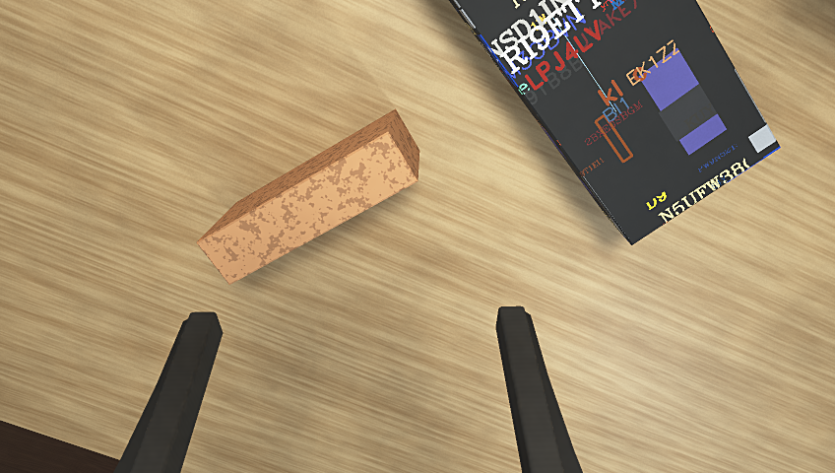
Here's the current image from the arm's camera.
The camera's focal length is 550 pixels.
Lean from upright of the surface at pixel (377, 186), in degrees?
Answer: 90
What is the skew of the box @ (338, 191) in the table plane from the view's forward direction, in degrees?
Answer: 58
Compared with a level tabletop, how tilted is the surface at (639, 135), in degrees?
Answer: 0
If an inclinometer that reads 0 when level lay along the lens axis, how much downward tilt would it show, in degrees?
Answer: 67
